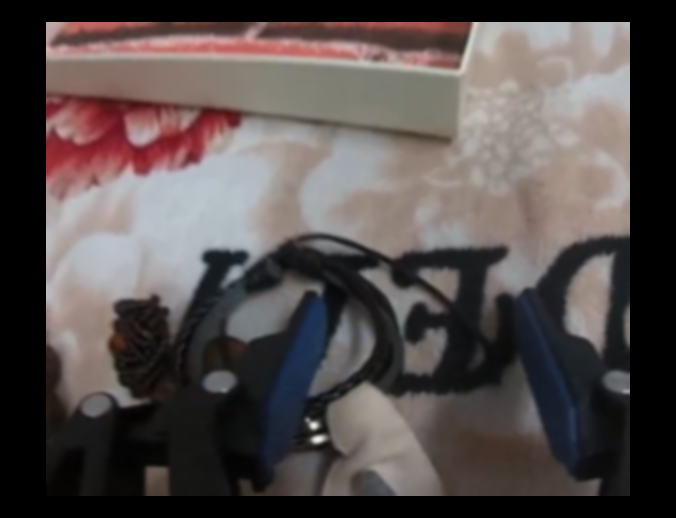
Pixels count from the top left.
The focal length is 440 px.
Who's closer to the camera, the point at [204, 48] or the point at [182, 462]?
The point at [182, 462]
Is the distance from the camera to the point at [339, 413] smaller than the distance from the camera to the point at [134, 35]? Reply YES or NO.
YES
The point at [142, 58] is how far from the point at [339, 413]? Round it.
7 in
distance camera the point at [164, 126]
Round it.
8 in
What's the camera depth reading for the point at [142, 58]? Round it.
7 in
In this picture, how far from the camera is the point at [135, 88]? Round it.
8 in
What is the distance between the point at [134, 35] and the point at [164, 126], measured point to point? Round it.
4 in
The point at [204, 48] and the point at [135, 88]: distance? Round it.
2 in
